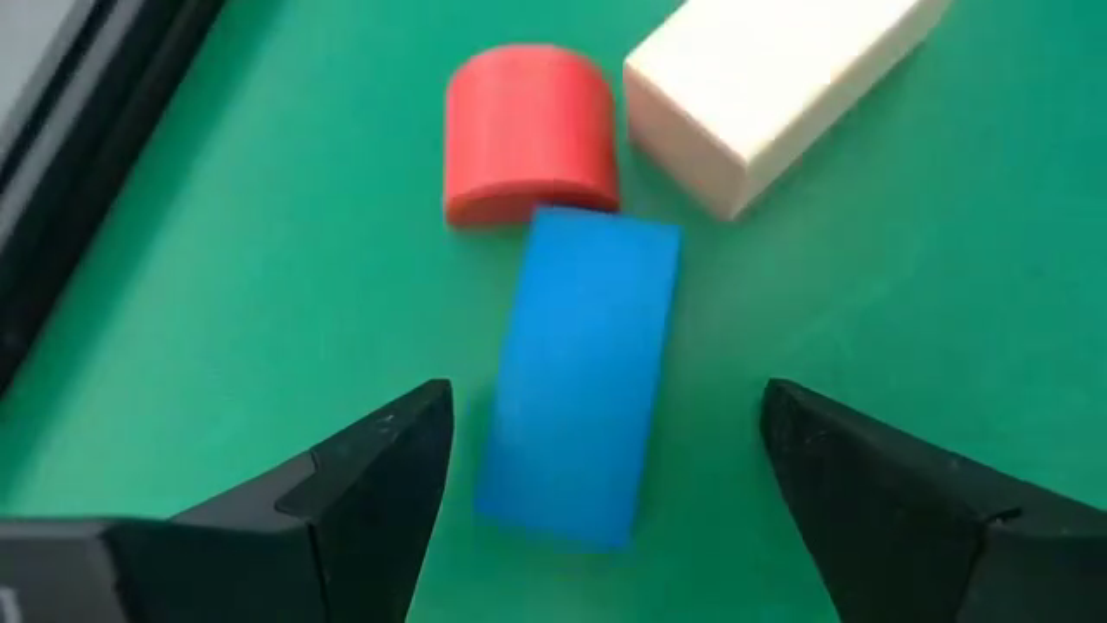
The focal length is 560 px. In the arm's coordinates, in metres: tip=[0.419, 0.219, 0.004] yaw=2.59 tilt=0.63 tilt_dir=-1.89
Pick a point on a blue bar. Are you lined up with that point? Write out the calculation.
Blue bar: pixel (580, 374)
Spot straight below the gripper: (609, 414)
Gap right in the picture: about -0.003 m
Gap up in the picture: about 0.005 m
Picture right, in the arm's axes = (cos(yaw), sin(yaw)) = (cos(2.59), sin(2.59)) = (-0.852, 0.524)
Picture up, in the arm's axes = (-sin(yaw), cos(yaw)) = (-0.524, -0.852)
Move = gap right * picture right + gap up * picture up = -0.003 * (-0.852, 0.524) + 0.005 * (-0.524, -0.852) = (0.000, -0.006) m
Goal = tip + move = (0.419, 0.219) + (0.000, -0.006) = (0.419, 0.213) m
Length of the move = sqrt(0.000^2 + (-0.006)^2) = 0.006 m
Lined up (within 0.02 m)? 0.006 < 0.02, so yes
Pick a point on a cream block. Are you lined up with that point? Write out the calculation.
Cream block: pixel (780, 78)
Spot straight below the gripper: (609, 414)
Gap right in the picture: about 0.032 m
Gap up in the picture: about 0.050 m
Picture right, in the arm's axes = (cos(yaw), sin(yaw)) = (cos(2.59), sin(2.59)) = (-0.852, 0.524)
Picture up, in the arm's axes = (-sin(yaw), cos(yaw)) = (-0.524, -0.852)
Move = gap right * picture right + gap up * picture up = 0.032 * (-0.852, 0.524) + 0.050 * (-0.524, -0.852) = (-0.053, -0.026) m
Goal = tip + move = (0.419, 0.219) + (-0.053, -0.026) = (0.366, 0.193) m
Length of the move = sqrt((-0.053)^2 + (-0.026)^2) = 0.059 m
Lined up (within 0.02 m)? 0.059 >= 0.02, so no
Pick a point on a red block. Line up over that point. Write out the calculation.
Red block: pixel (531, 134)
Spot straight below the gripper: (609, 414)
Gap right in the picture: about -0.011 m
Gap up in the picture: about 0.051 m
Picture right, in the arm's axes = (cos(yaw), sin(yaw)) = (cos(2.59), sin(2.59)) = (-0.852, 0.524)
Picture up, in the arm's axes = (-sin(yaw), cos(yaw)) = (-0.524, -0.852)
Move = gap right * picture right + gap up * picture up = -0.011 * (-0.852, 0.524) + 0.051 * (-0.524, -0.852) = (-0.017, -0.049) m
Goal = tip + move = (0.419, 0.219) + (-0.017, -0.049) = (0.402, 0.170) m
Length of the move = sqrt((-0.017)^2 + (-0.049)^2) = 0.052 m
Already lined up (within 0.02 m)? 0.052 >= 0.02, so no
